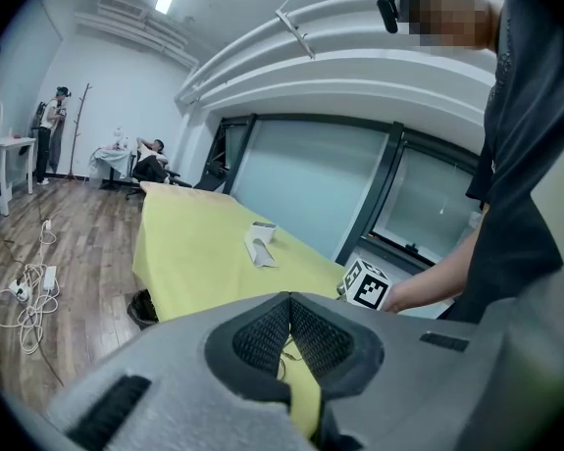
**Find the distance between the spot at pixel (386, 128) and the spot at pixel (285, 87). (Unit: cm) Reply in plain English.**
Close to 96.0 cm.

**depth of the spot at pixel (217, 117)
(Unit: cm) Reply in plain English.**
Estimated at 210.7 cm.

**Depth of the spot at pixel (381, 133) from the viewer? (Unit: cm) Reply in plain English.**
92.9 cm, roughly.

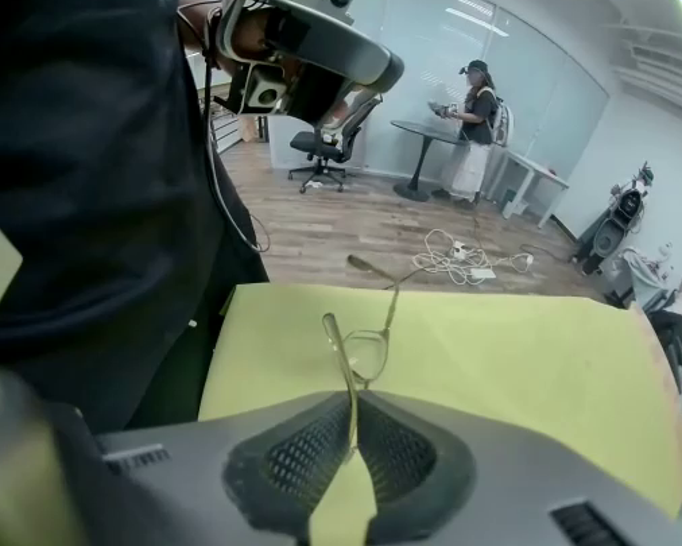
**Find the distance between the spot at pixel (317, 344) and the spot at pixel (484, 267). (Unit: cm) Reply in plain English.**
Close to 178.1 cm.

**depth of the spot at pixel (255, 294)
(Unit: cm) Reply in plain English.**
Estimated at 26.5 cm.

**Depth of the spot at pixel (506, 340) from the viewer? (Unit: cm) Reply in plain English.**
23.2 cm, roughly.

